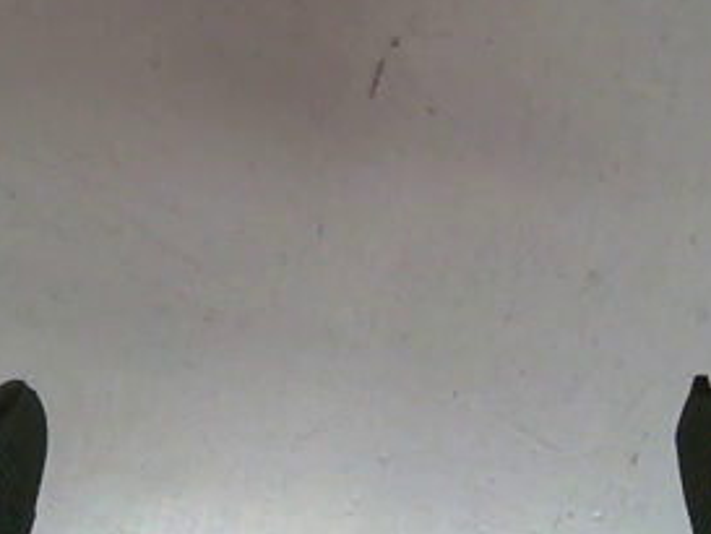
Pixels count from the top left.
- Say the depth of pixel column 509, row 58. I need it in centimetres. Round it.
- about 28 centimetres
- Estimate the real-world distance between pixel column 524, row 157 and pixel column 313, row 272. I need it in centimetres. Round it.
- about 7 centimetres
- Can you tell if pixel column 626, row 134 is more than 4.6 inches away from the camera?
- yes
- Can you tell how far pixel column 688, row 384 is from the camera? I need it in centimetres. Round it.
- about 29 centimetres
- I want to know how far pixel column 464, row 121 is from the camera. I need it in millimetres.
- about 280 millimetres
